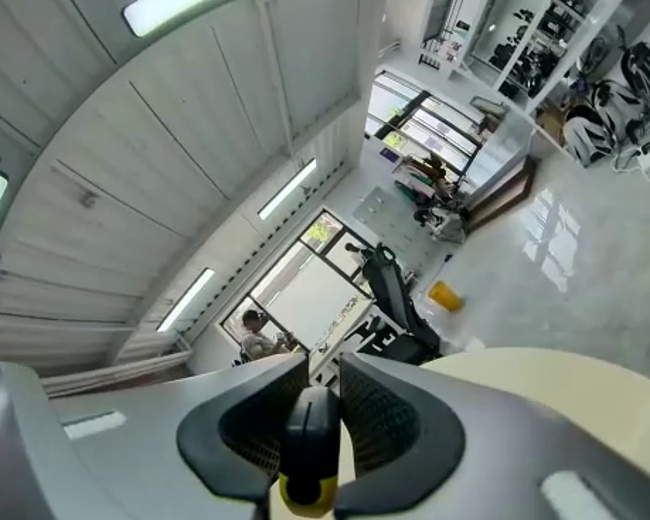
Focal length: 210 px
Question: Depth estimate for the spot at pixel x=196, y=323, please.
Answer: 161.5 in

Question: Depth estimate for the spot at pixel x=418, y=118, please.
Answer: 170.1 in

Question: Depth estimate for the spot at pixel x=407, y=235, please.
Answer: 153.9 in

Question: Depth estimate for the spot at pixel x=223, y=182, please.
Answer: 90.6 in

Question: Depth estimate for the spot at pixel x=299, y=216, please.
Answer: 165.9 in

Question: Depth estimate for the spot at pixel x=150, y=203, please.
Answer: 67.8 in

